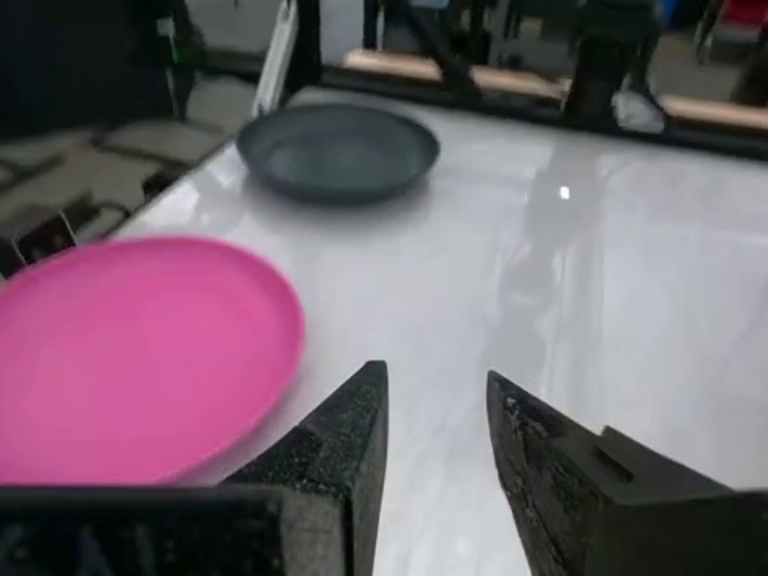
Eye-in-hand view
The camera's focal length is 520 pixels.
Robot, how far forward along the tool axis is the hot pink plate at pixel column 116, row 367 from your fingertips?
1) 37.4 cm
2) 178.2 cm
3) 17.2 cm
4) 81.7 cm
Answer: 3) 17.2 cm
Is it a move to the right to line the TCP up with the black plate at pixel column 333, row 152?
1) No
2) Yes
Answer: 1) No
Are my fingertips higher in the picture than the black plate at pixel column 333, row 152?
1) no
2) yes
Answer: 1) no
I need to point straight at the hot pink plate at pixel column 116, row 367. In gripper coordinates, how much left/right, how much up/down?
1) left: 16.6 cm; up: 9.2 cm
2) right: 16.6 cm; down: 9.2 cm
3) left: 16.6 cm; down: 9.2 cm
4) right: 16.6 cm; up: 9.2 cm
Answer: 3) left: 16.6 cm; down: 9.2 cm
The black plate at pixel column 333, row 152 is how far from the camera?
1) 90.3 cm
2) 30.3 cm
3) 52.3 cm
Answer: 3) 52.3 cm
